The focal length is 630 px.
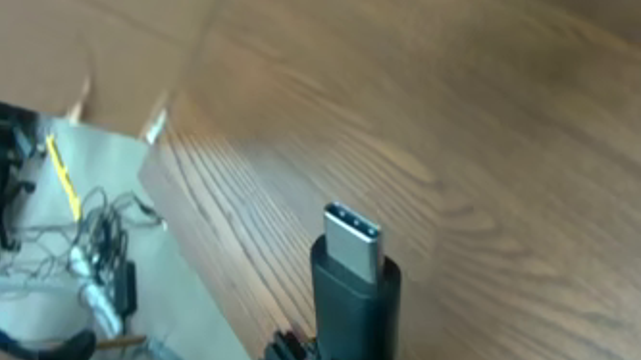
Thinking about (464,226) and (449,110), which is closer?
(464,226)

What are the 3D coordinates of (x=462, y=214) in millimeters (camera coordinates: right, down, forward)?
(113, 27, 487)

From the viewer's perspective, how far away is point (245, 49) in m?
0.769

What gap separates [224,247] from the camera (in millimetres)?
713

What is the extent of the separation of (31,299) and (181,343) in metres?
1.395

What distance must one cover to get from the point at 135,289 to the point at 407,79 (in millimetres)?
2202

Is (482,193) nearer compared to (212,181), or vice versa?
(482,193)

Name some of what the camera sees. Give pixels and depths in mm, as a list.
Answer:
- connector (351, 243): 85 mm

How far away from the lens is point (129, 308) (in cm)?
254.6

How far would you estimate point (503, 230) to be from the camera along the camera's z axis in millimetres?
458

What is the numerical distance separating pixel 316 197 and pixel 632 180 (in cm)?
30.5

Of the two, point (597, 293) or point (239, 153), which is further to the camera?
point (239, 153)

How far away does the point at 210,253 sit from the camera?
0.729 meters

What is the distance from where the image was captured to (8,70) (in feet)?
2.361

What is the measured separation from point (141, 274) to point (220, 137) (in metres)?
1.917

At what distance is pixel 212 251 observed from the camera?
73.0cm

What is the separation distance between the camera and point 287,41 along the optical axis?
2.322 feet

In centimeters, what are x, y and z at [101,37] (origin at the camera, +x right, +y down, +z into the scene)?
(-25.6, -16.8, 75.2)
